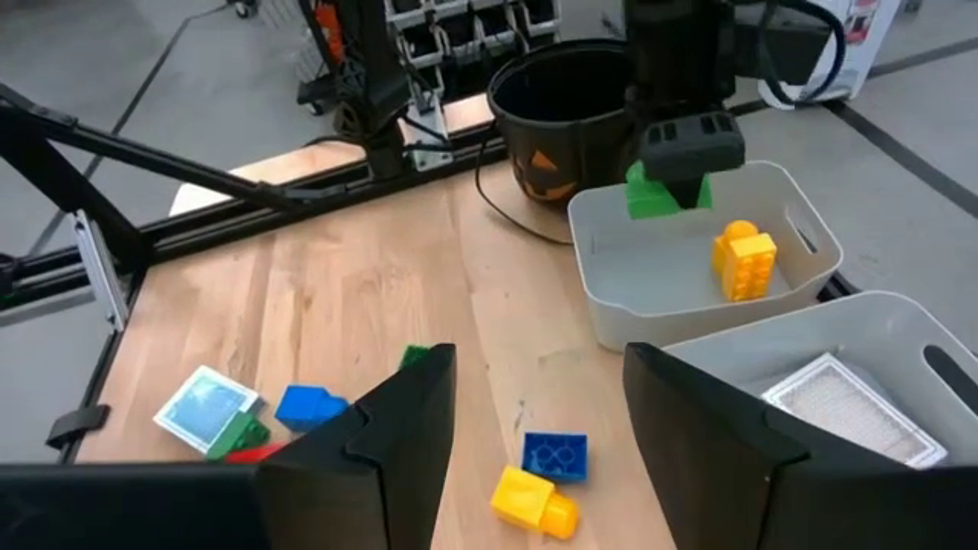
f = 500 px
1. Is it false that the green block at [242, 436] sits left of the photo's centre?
no
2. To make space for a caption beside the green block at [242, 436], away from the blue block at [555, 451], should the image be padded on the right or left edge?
left
